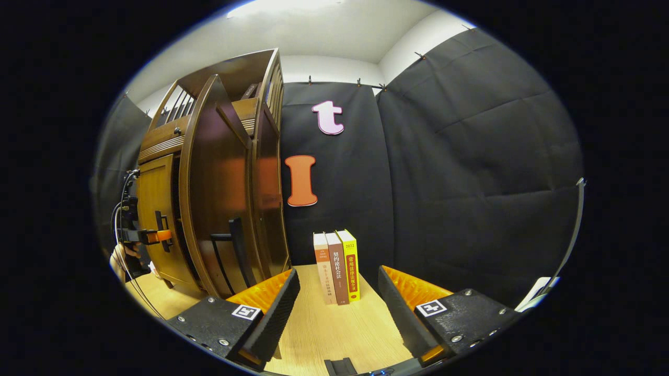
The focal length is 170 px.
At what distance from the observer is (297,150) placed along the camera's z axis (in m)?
0.94

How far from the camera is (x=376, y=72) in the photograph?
176.8cm

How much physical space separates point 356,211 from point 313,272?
18.21 inches

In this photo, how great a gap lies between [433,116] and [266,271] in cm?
104.4

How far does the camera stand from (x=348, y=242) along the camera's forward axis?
0.46 meters

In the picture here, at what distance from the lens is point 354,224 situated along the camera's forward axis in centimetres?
96.5

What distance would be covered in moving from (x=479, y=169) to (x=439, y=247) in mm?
463

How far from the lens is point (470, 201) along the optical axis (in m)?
0.54

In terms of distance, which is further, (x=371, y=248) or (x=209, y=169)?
(x=371, y=248)

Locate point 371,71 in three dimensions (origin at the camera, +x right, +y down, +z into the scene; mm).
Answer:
(502, -1939, 1759)

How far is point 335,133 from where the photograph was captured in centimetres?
99.2

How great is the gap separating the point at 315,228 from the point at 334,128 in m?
0.71

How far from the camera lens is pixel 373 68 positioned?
5.831 ft

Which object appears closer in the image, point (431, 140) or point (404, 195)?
point (431, 140)

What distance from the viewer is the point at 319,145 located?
0.97 m

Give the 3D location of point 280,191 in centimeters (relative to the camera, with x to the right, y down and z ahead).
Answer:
(-26.8, -0.2, 78.0)

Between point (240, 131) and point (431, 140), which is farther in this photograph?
point (431, 140)
